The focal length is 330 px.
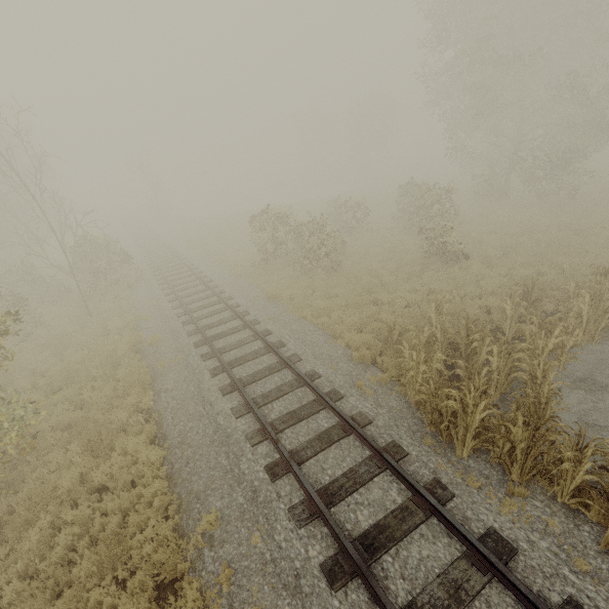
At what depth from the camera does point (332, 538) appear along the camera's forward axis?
520 centimetres

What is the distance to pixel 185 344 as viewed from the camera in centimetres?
1160

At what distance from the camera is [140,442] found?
8008 mm

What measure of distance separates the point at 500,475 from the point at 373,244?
51.4ft

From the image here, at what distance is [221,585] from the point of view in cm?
482

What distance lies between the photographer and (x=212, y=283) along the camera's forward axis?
1700cm

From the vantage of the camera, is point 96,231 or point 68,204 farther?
point 96,231

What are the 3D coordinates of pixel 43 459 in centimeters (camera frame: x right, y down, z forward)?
(-647, 385, 791)

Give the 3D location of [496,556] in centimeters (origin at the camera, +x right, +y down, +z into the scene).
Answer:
(274, 359, 467)

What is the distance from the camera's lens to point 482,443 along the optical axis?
6122 millimetres

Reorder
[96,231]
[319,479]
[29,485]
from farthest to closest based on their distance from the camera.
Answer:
[96,231], [29,485], [319,479]

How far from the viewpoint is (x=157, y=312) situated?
590 inches

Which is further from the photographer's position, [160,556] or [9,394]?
[9,394]

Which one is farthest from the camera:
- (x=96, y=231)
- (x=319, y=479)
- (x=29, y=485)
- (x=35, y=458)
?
(x=96, y=231)

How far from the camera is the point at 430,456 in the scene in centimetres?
634

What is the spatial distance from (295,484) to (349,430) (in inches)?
63.4

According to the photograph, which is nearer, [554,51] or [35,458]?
[35,458]

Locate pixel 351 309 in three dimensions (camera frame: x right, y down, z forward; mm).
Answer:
(1734, 180, 12331)

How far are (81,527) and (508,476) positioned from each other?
8.33m

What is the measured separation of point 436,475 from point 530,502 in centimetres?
146

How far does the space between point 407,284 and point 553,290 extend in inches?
208

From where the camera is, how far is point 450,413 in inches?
249
